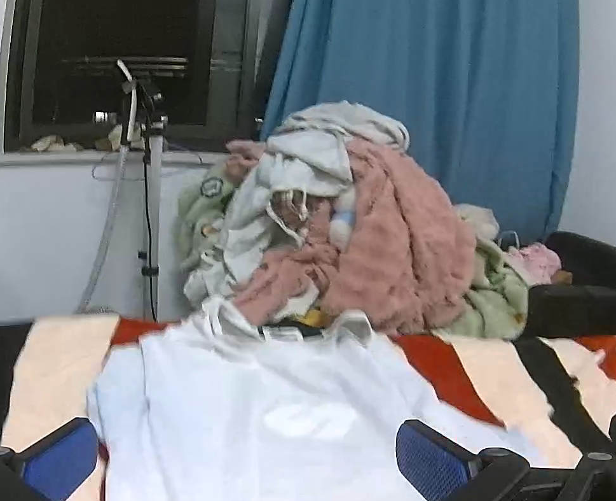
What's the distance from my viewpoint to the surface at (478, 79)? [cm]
176.2 centimeters
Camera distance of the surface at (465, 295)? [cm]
137.6 centimeters
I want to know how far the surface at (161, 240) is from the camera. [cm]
151.0 centimeters
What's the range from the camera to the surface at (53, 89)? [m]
1.511 meters
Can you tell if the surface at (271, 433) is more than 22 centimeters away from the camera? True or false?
true
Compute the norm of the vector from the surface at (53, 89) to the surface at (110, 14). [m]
0.353 meters
